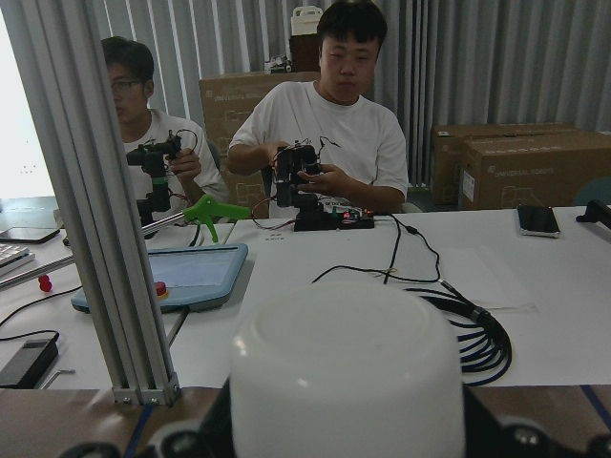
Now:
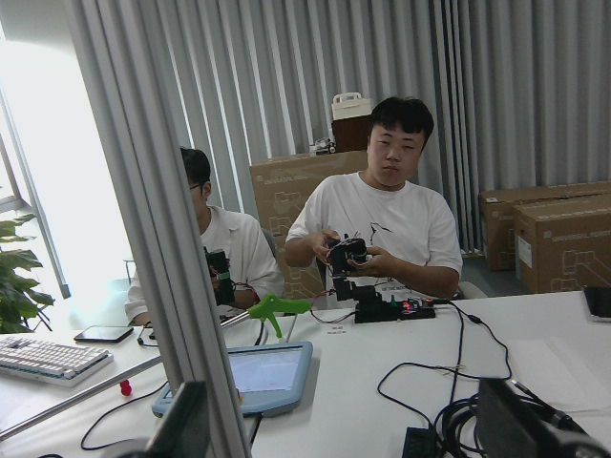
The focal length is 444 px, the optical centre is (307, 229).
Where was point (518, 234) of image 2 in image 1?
[464, 168]
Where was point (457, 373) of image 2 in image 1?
[388, 275]
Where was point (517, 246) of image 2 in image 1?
[462, 181]
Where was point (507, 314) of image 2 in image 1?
[443, 226]
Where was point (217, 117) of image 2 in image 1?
[164, 23]
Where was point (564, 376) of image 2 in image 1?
[489, 279]
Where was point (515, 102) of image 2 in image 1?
[476, 34]
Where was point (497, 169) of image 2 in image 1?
[452, 104]
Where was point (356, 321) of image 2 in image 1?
[295, 229]
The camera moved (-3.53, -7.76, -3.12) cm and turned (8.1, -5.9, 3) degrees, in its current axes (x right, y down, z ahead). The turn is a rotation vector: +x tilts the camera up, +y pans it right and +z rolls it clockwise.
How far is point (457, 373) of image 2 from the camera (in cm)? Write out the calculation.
Match in image 1: (388, 275)
Lens distortion: small
Without the rotation = (388, 275) rotated by (-8.1, 5.9, -3) degrees = (443, 336)
Shift in y = 336 - 373 = -37 px
Pixels from centre = 336 - 229 = 107 px
Depth = (focal length * move down - pixels from centre * move ahead) / shift = (444 * (-7.76) - 107 * (-3.12)) / (-37) = (-3445.44 - (-333.84)) / (-37) = -3111.6 / (-37) = 84.1 cm
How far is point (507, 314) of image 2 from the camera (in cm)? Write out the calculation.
Match in image 1: (443, 226)
Lens distortion: small
Without the rotation = (443, 226) rotated by (-8.1, 5.9, -3) degrees = (498, 282)
Shift in y = 282 - 314 = -32 px
Pixels from centre = 282 - 229 = 53 px
Depth = (focal length * move down - pixels from centre * move ahead) / shift = (444 * (-7.76) - 53 * (-3.12)) / (-32) = (-3445.44 - (-165.36)) / (-32) = -3280.08 / (-32) = 102.5 cm
